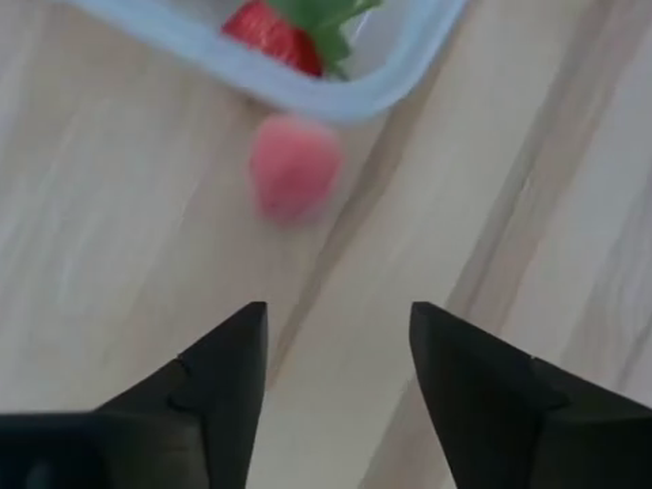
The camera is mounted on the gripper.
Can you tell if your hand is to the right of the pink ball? Yes.
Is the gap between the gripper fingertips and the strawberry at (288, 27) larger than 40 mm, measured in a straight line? Yes.
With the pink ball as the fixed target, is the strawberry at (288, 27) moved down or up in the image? Down.
